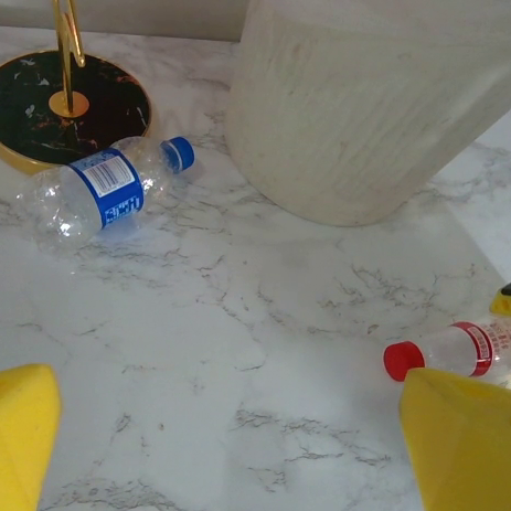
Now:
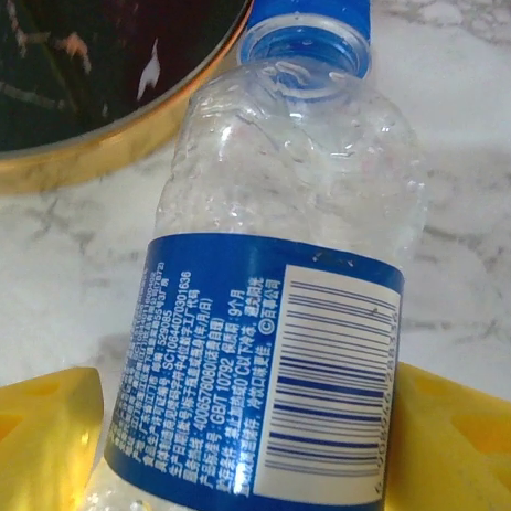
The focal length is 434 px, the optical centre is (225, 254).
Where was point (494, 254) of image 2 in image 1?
[224, 210]
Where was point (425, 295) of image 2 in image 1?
[200, 219]
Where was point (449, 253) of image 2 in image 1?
[208, 209]
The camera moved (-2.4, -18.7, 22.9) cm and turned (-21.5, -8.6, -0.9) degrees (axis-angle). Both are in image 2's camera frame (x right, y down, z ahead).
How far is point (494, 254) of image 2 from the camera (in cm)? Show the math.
Match in image 1: (224, 210)
Lens distortion: small
Corrected for the turn = (224, 210) rotated by (21.5, 8.6, 0.9) degrees = (296, 29)
Shift in y = 29 - 254 = -225 px
Pixels from centre = 29 - 254 = -225 px
Depth = (focal length * move down - pixels from centre * move ahead) / shift = (434 * (-18.7) - (-225) * 22.9) / (-225) = (-8115.8 - (-5152.5)) / (-225) = -2963.3 / (-225) = 13.2 cm
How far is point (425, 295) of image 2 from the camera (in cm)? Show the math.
Match in image 1: (200, 219)
Lens distortion: small
Corrected for the turn = (200, 219) rotated by (21.5, 8.6, 0.9) degrees = (269, 41)
Shift in y = 41 - 295 = -254 px
Pixels from centre = 41 - 254 = -213 px
Depth = (focal length * move down - pixels from centre * move ahead) / shift = (434 * (-18.7) - (-213) * 22.9) / (-254) = (-8115.8 - (-4877.7)) / (-254) = -3238.1 / (-254) = 12.7 cm
